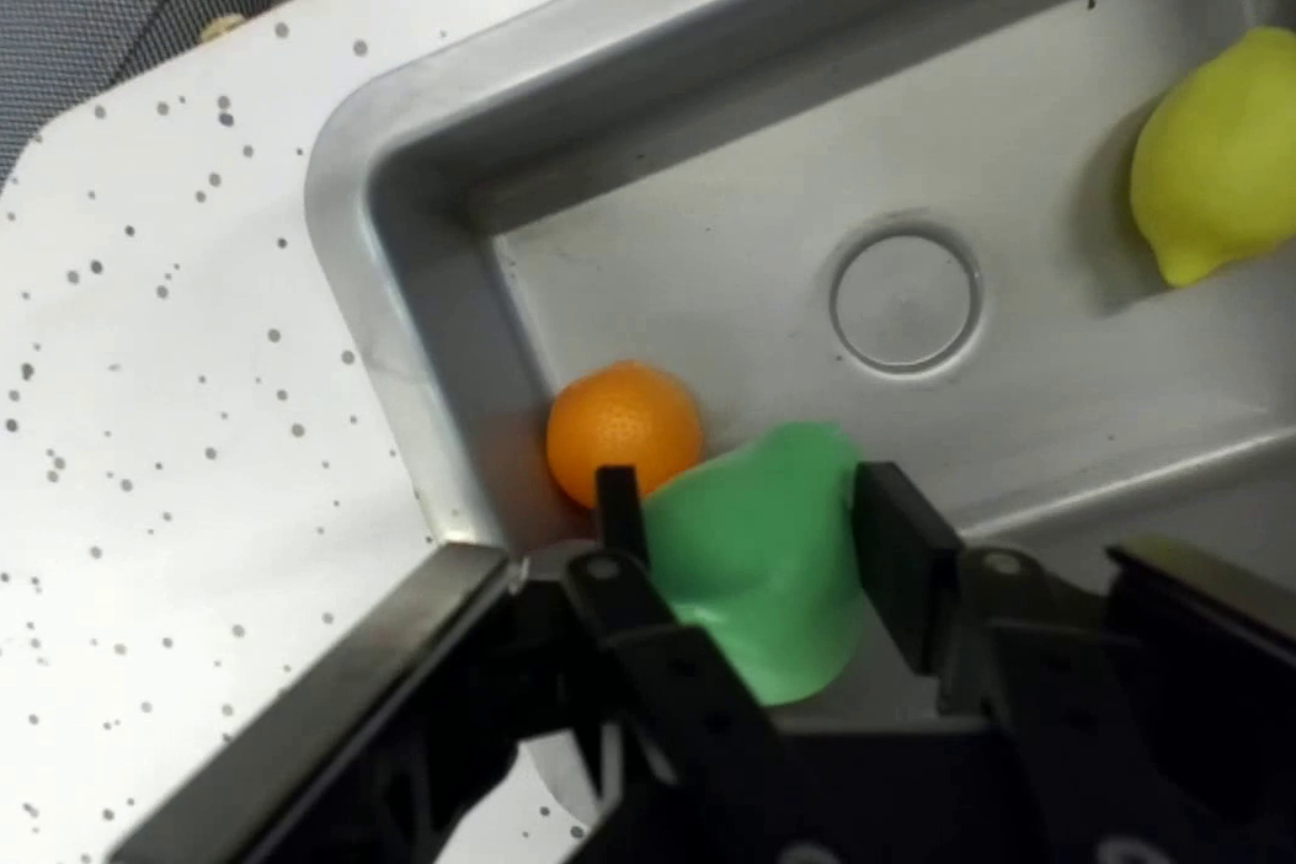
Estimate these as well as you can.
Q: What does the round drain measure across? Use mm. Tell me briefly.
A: Close to 37 mm.
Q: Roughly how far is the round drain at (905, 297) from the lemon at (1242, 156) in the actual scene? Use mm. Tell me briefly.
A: Straight line: 75 mm.
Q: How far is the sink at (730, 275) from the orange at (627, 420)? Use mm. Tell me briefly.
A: About 53 mm, straight-line.
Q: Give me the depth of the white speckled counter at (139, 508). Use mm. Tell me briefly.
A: Roughly 218 mm.
